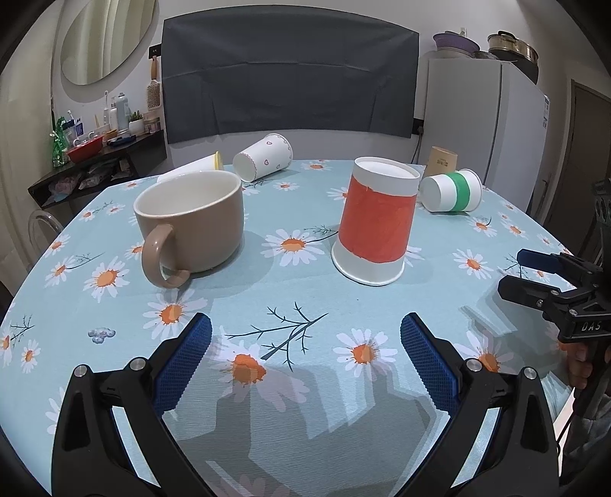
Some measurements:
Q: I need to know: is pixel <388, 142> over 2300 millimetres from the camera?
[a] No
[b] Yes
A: [a] No
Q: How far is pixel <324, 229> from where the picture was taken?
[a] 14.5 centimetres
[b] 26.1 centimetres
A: [b] 26.1 centimetres
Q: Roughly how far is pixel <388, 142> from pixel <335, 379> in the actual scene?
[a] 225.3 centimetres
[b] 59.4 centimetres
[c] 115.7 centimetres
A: [c] 115.7 centimetres
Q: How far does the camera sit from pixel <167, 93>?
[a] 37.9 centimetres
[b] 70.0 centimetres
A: [b] 70.0 centimetres
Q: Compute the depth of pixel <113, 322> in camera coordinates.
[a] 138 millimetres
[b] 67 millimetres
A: [a] 138 millimetres
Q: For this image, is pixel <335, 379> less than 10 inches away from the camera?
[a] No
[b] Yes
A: [b] Yes
